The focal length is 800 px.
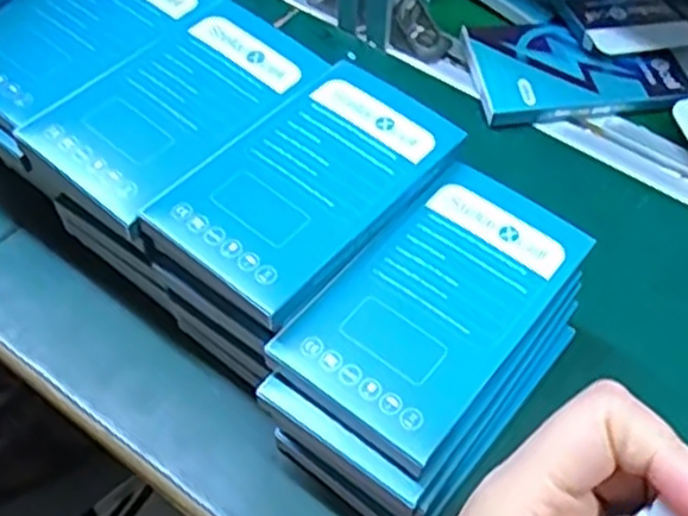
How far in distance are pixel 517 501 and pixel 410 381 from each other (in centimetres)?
10.0

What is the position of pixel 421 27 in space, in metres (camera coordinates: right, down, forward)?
(0.050, -0.149, 0.516)

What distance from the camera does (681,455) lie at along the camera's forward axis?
20.1cm

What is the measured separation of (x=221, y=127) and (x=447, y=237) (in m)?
0.114

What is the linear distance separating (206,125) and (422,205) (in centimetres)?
10.5

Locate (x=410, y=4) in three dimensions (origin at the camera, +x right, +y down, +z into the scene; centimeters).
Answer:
(4.2, -16.0, 50.1)

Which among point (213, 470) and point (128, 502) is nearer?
point (213, 470)

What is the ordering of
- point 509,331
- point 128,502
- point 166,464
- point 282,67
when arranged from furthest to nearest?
1. point 128,502
2. point 282,67
3. point 166,464
4. point 509,331

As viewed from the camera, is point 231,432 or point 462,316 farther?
point 231,432

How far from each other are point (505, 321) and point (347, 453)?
0.082 m

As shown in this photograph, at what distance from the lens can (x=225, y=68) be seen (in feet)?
1.270

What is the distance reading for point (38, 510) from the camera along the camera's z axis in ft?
3.496

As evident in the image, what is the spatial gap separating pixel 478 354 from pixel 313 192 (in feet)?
0.321

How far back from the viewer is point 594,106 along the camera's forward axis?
48.1 cm

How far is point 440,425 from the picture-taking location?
0.966 feet

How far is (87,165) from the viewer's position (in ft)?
1.137

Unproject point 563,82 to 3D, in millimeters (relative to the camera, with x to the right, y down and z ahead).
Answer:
(134, -107, 482)

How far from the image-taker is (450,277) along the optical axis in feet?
1.087

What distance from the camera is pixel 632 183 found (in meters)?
0.461

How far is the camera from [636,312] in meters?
0.407

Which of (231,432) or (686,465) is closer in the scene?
(686,465)

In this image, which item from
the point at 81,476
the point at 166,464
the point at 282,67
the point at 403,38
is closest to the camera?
the point at 166,464

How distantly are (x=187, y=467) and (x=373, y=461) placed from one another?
94 mm
